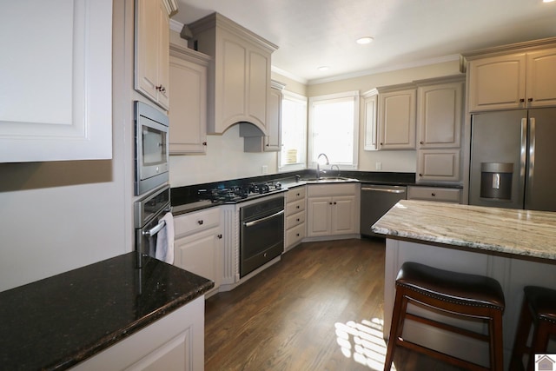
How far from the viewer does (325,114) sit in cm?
493

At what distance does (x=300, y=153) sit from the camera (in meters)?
4.93

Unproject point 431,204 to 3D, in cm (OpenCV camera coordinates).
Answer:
(122, 15, 223)

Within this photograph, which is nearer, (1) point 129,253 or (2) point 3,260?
(2) point 3,260

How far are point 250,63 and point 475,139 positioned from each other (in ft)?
8.55

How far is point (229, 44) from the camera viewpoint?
9.14 ft

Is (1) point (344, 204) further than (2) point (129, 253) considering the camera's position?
Yes

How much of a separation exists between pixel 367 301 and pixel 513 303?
1132 millimetres

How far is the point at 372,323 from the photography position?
7.22 ft

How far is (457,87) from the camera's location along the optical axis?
3.49m

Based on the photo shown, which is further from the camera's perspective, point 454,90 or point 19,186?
point 454,90

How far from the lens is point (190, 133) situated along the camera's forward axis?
2.53m

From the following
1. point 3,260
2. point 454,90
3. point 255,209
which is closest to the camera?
point 3,260

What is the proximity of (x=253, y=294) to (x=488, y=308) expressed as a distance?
6.16 ft

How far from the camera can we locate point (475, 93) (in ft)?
10.3

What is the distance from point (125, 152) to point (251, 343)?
1.53m

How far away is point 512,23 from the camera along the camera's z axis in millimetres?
2785

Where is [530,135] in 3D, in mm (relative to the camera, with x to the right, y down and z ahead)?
(2519, -503, 2797)

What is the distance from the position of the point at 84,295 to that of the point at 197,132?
6.23ft

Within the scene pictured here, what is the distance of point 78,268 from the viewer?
1078 millimetres

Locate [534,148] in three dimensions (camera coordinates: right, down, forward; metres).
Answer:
(2.54, -0.37, 2.77)

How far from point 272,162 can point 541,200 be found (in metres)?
3.11

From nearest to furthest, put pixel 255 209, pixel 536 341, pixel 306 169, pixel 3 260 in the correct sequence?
pixel 3 260
pixel 536 341
pixel 255 209
pixel 306 169
